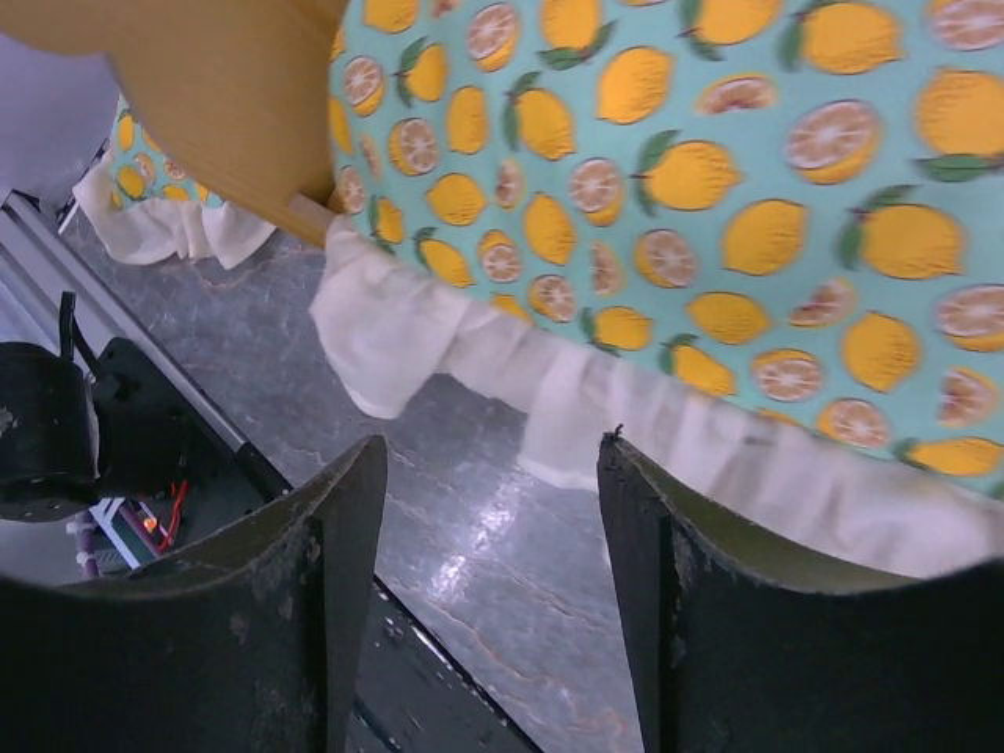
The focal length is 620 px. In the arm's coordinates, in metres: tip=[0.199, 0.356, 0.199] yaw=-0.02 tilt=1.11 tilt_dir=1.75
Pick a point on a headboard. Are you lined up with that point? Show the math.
Headboard: pixel (225, 77)
Where the gripper would land, going straight down: (590, 470)
Error right in the image ≈ -0.124 m
Error up in the image ≈ 0.157 m
Image right, in the arm's axes = (cos(yaw), sin(yaw)) = (cos(-0.02), sin(-0.02)) = (1.000, -0.020)
Image up, in the arm's axes = (-sin(yaw), cos(yaw)) = (0.020, 1.000)
Move = error right × image right + error up × image up = -0.124 × (1.000, -0.020) + 0.157 × (0.020, 1.000) = (-0.121, 0.159) m
New position = tip + move = (0.199, 0.356) + (-0.121, 0.159) = (0.078, 0.515) m
Length of the move = √((-0.121)² + 0.159²) = 0.200 m
Lined up (within 0.02 m)? 0.200 ≥ 0.02, so no
